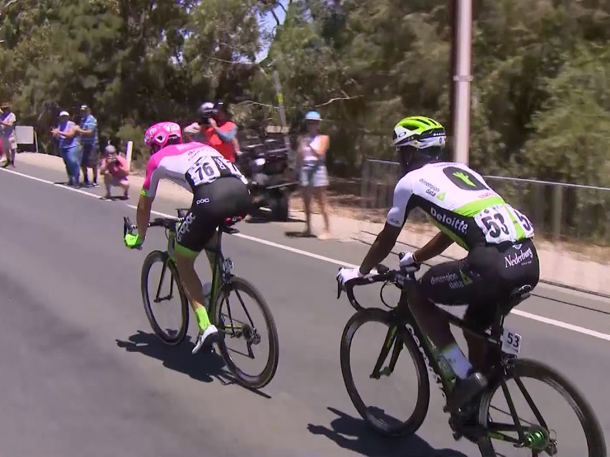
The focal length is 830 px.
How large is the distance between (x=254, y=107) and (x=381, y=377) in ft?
71.2

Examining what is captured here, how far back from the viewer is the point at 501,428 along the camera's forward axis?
435 cm

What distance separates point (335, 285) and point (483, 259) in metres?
5.29

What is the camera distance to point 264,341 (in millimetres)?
5857

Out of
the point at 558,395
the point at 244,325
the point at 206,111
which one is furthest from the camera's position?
the point at 206,111

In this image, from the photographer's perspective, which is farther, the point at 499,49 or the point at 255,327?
the point at 499,49

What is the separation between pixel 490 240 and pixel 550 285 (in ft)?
19.2

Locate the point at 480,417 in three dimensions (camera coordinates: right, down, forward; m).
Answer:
(0.94, 1.02, 4.44)

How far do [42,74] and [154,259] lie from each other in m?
28.4

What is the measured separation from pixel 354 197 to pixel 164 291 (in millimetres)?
13407

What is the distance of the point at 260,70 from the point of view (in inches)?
963

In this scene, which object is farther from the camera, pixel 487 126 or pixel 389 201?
pixel 487 126

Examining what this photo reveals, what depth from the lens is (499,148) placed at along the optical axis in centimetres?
1619

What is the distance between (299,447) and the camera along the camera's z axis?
198 inches

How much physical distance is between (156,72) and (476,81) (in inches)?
657

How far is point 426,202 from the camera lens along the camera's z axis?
441cm

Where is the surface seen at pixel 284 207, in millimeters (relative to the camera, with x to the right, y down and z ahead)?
(-359, -371, 14436)

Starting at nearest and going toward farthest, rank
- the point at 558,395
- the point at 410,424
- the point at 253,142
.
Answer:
1. the point at 558,395
2. the point at 410,424
3. the point at 253,142

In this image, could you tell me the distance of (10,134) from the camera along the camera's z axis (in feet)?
76.1

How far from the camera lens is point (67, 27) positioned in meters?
32.3

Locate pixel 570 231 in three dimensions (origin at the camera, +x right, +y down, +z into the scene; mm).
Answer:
(3268, 43, 10098)

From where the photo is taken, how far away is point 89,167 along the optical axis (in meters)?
19.5

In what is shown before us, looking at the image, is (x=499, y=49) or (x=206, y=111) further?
(x=499, y=49)
